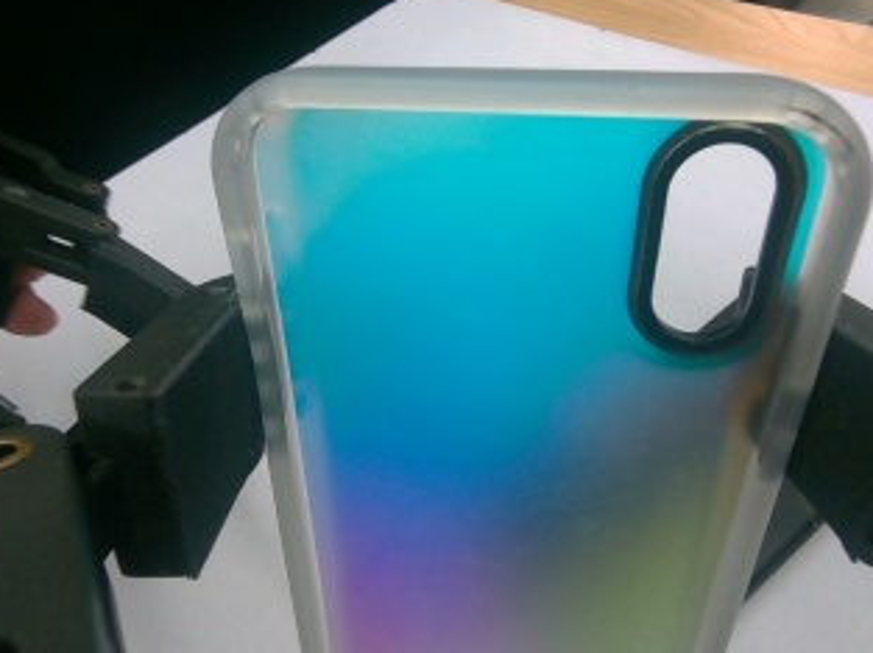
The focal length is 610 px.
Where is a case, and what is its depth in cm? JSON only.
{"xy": [497, 403], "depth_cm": 8.7}
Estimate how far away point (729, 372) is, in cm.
8.3
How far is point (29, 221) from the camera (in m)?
0.168
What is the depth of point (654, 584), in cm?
9.9
